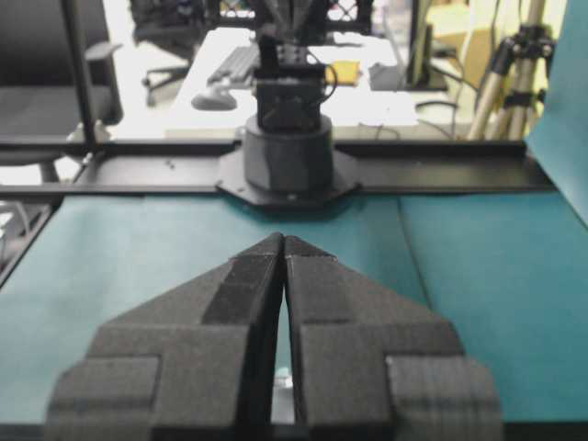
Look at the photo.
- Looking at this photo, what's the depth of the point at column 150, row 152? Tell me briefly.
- Somewhere near 0.91 meters.
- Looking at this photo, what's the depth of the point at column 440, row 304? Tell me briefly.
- Somewhere near 0.62 meters.
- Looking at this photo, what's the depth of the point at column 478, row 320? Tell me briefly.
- Somewhere near 0.60 meters.
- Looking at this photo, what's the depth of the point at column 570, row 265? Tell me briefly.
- Somewhere near 0.69 meters.
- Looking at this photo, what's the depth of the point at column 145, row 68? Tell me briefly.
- Somewhere near 3.31 meters.
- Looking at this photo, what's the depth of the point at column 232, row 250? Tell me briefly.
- Somewhere near 0.69 meters.
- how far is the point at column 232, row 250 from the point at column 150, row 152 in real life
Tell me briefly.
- Straight line: 0.30 meters.
